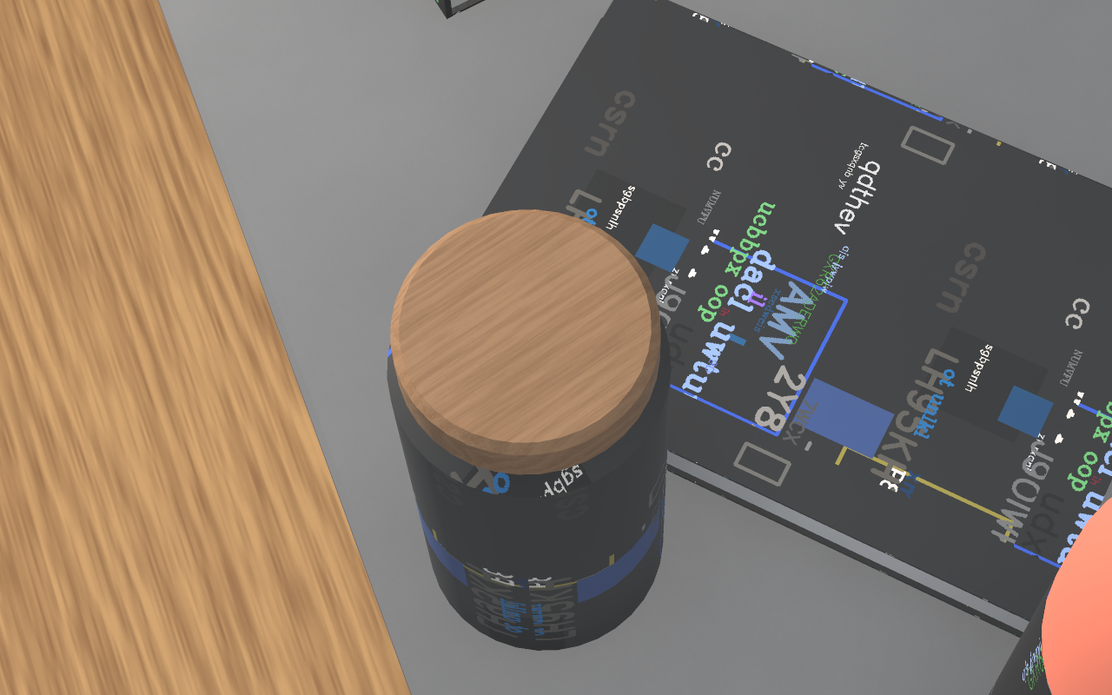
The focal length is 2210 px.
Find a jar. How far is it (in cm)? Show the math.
Position in the image: (534, 424)
Edge pixels: (398, 430), (667, 430)
Apparent size = 667 - 398 = 269 px
Actual size ≈ 5.9 cm
Depth = focal length · actual size / apparent size = 2210 · 5.9 / 269 = 48.5 cm
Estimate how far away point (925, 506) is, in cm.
57.5
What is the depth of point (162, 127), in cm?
174.1
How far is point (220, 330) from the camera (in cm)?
166.6
